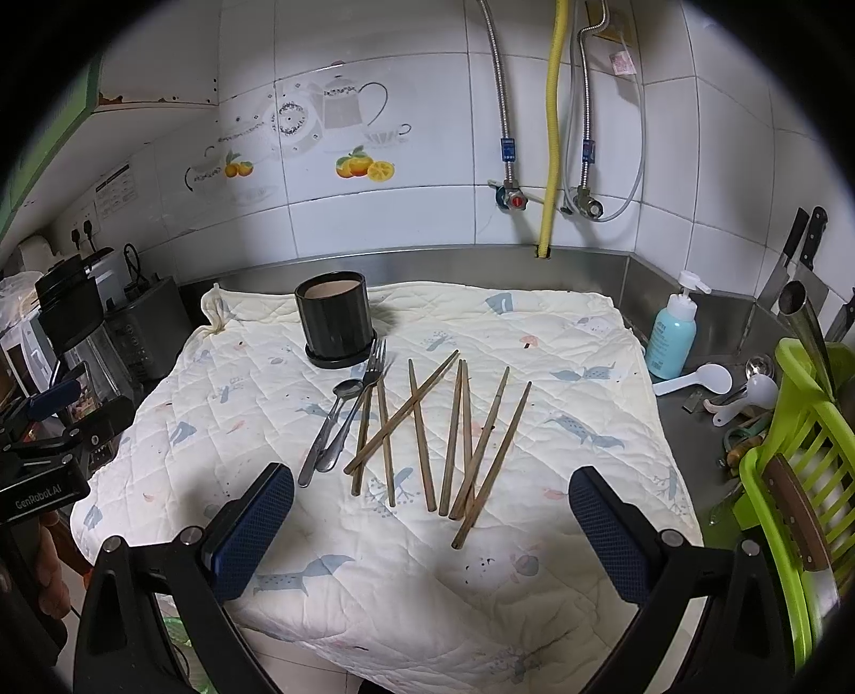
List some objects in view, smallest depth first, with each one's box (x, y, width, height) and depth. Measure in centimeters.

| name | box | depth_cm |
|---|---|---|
| wooden chopstick | [452, 381, 80, 168] | 25.7 |
| wooden chopstick | [449, 367, 61, 153] | 26.6 |
| wooden chopstick | [408, 359, 29, 153] | 29.1 |
| wooden chopstick | [344, 350, 116, 124] | 32.3 |
| metal fork | [315, 339, 71, 133] | 32.6 |
| blue soap bottle | [646, 271, 65, 109] | 37.1 |
| black cup | [295, 271, 81, 98] | 41.4 |
| metal spoon | [298, 379, 65, 108] | 41.9 |

